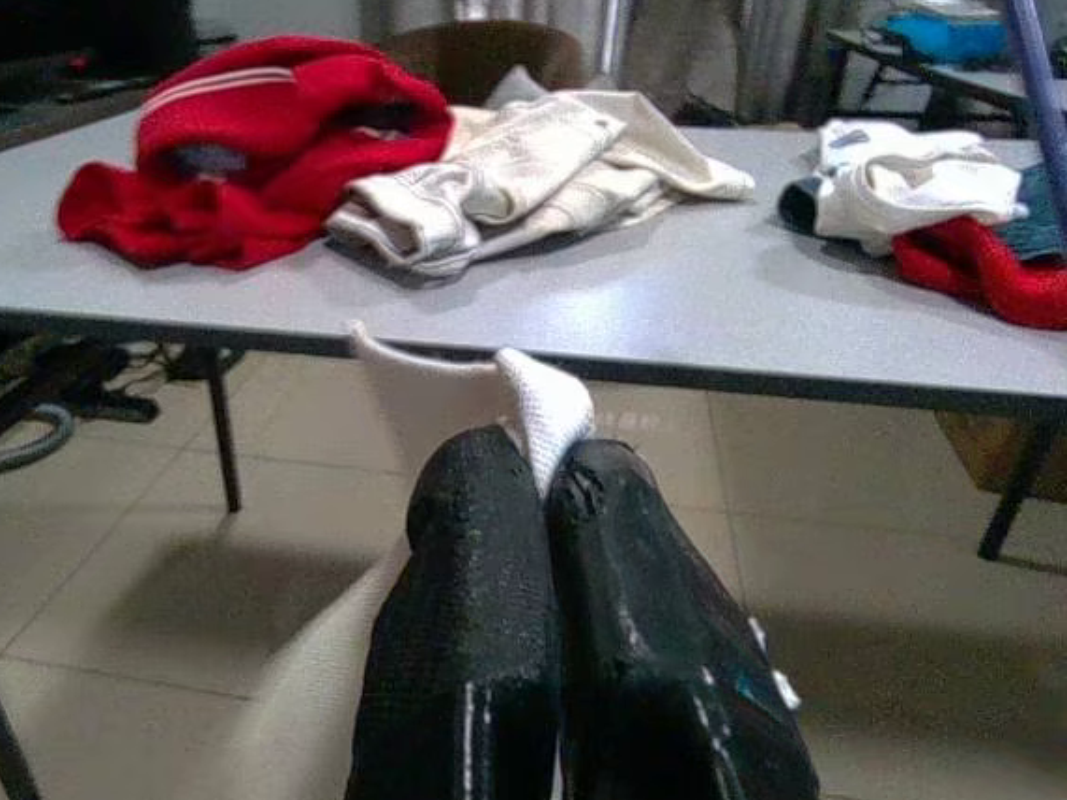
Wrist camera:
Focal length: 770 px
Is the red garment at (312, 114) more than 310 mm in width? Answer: No
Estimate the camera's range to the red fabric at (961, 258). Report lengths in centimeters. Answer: About 50.1 cm.
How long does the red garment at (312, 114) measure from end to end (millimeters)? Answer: Around 241 mm long.
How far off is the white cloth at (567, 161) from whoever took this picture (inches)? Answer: Approximately 23.0 in.
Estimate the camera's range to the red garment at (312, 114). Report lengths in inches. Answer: About 21.5 in.
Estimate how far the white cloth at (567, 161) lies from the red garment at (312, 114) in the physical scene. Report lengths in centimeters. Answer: It comes to 19.2 cm.
